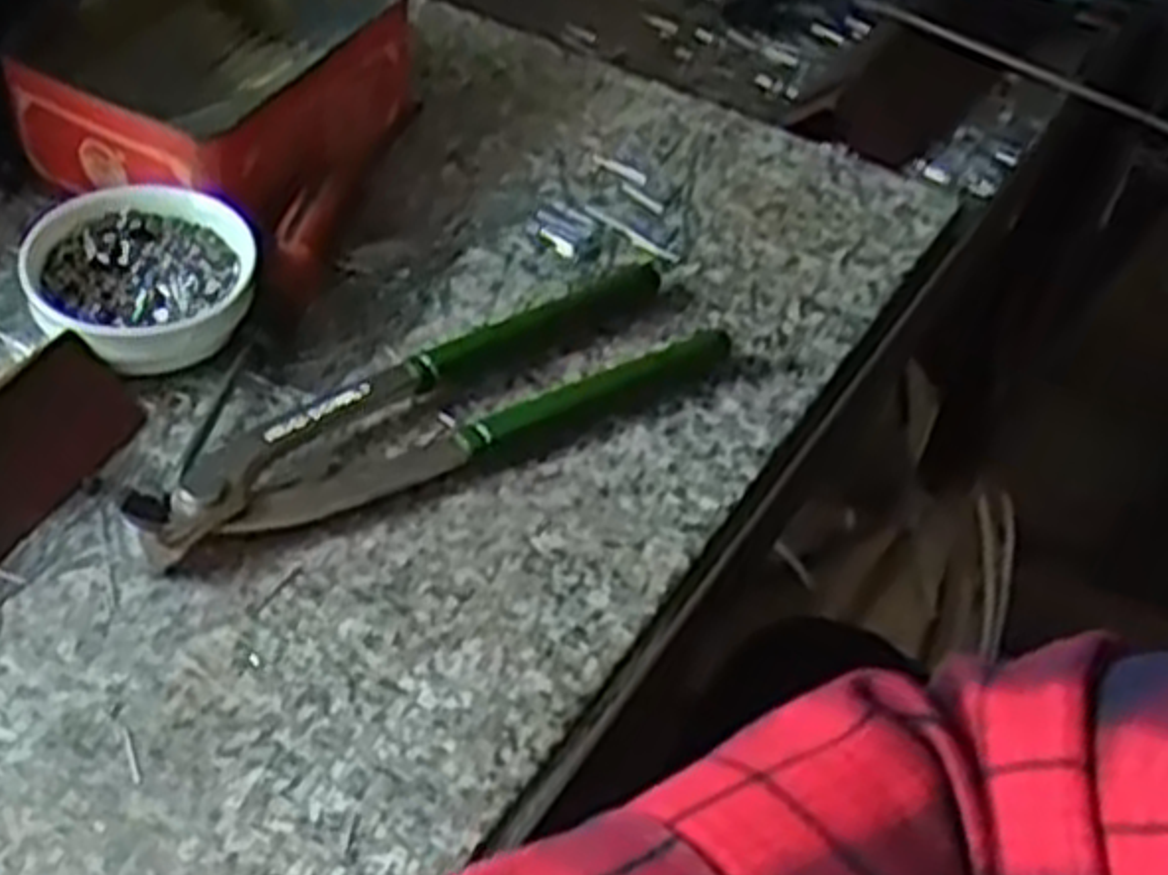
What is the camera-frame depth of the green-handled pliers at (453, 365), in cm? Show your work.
Edges: (152, 570), (719, 329)
Actual size across the view ≈ 18.5 cm
Size in pixels = sqrt((719 - 152)^2 + (570 - 329)^2) = 616 px
Focal length ≈ 1450 px
Distance from the camera = focal length * actual size / size in pixels = 1450 * 18.5 / 616 = 43.5 cm
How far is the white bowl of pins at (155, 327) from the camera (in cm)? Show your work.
Edges: (17, 280), (255, 280)
Actual size across the view ≈ 7.5 cm
Size in pixels = 255 - 17 = 238 px
Distance from the camera = focal length * actual size / size in pixels = 1450 * 7.5 / 238 = 45.7 cm
